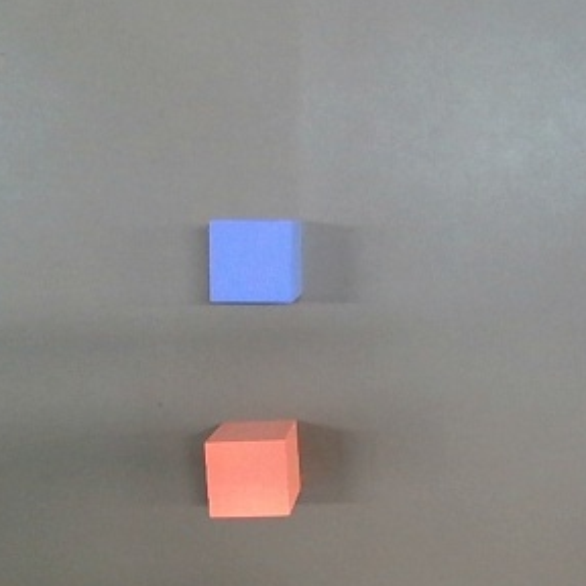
### If the orange block @ (x=253, y=456) were slid to the blue block @ (x=253, y=251), which way would it move in the image, down or up?
(A) up (B) down
(A)

### is the blue block @ (x=253, y=251) less than 3.2 centimetres across
(A) Yes (B) No
(B)

### Given a maximum jaw aperture of 3.3 centimetres, is the orange block @ (x=253, y=456) narrow enough to be grasped between the jaws?
(A) Yes (B) No
(B)

